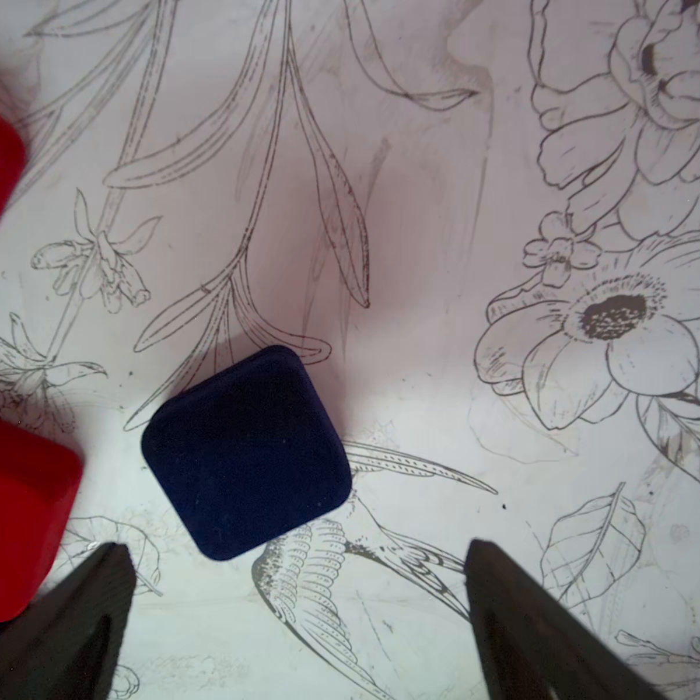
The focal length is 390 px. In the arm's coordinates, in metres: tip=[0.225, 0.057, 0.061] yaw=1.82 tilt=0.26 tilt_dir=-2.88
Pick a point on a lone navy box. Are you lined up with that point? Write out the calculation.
Lone navy box: at (247, 451)
Where the gripper would land: (300, 488)
Offset right in the picture ≈ -0.017 m
Offset up in the picture ≈ 0.013 m
Picture right, in the arm's axes = (cos(yaw), sin(yaw)) = (cos(1.82), sin(1.82)) = (-0.247, 0.969)
Picture up, in the arm's axes = (-sin(yaw), cos(yaw)) = (-0.969, -0.247)
Move = offset right * picture right + offset up * picture up = -0.017 * (-0.247, 0.969) + 0.013 * (-0.969, -0.247) = (-0.008, -0.020) m
New position = tip + move = (0.225, 0.057) + (-0.008, -0.020) = (0.217, 0.037) m
Distance to move = sqrt((-0.008)^2 + (-0.020)^2) = 0.022 m
Lined up (within 0.02 m)? 0.022 >= 0.02, so no
